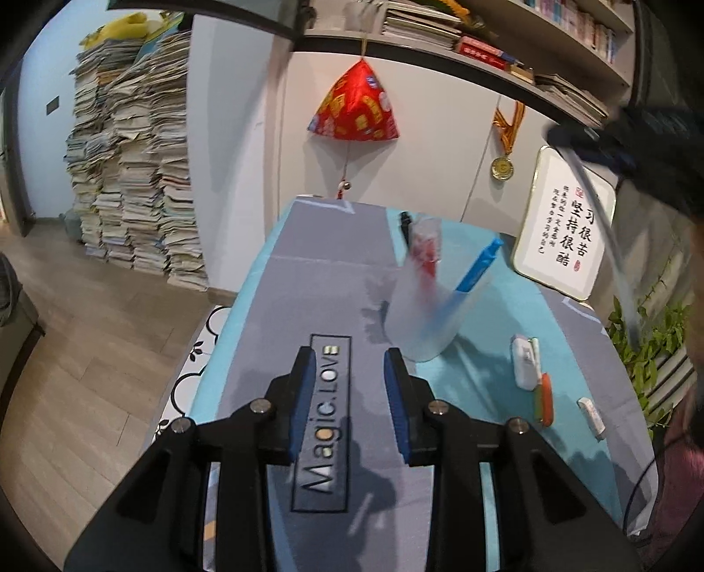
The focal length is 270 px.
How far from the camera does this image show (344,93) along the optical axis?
41.6 centimetres

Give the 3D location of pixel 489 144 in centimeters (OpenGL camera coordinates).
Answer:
(34.4, 36.3, -55.1)

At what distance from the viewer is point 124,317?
0.757 meters

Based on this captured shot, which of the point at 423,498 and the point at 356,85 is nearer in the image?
the point at 423,498

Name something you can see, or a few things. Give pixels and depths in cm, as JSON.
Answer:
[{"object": "eraser", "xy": [524, 361], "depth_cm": 23.7}, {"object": "table mat", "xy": [282, 282], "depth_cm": 29.6}, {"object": "frosted cup", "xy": [429, 317], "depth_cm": 20.8}]

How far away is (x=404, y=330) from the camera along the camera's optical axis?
0.233 m

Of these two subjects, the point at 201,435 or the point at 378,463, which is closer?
the point at 201,435

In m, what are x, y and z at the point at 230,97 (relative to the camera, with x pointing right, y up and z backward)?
(-0.283, 0.439, -0.460)

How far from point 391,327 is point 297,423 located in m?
0.180

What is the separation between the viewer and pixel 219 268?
2.641ft

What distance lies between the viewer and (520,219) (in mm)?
677

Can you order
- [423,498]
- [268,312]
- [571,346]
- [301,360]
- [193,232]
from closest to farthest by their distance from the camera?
[301,360] → [423,498] → [268,312] → [571,346] → [193,232]

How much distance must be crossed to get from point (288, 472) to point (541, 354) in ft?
1.005

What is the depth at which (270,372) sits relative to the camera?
212 mm

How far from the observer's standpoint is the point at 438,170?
24.32 inches

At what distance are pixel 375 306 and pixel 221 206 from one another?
0.585m

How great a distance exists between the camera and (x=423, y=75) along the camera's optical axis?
0.463 m

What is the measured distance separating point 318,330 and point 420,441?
200 mm
